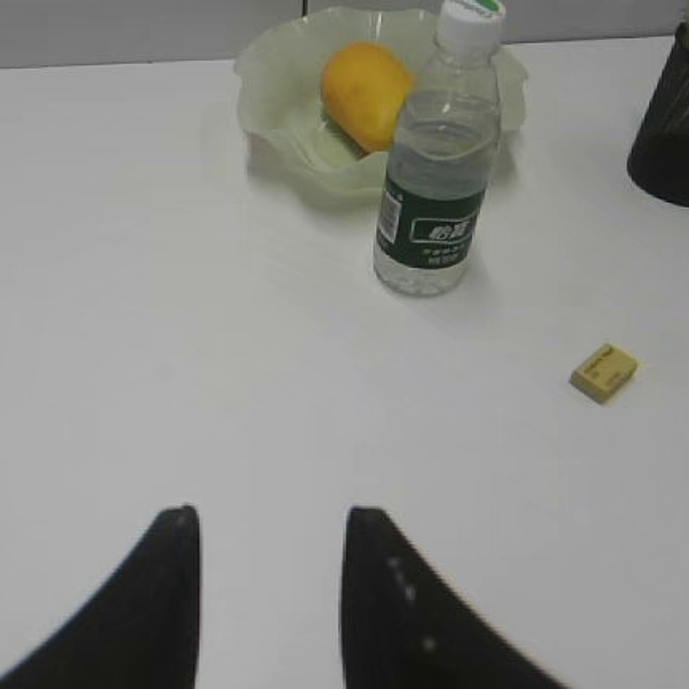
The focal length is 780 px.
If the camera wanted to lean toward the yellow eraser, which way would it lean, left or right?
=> Right
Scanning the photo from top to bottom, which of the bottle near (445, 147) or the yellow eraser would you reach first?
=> The bottle
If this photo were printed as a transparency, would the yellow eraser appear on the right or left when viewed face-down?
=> Left
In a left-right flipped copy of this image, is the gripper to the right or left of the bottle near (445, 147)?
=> Right
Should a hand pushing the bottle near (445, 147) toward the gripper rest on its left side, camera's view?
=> No
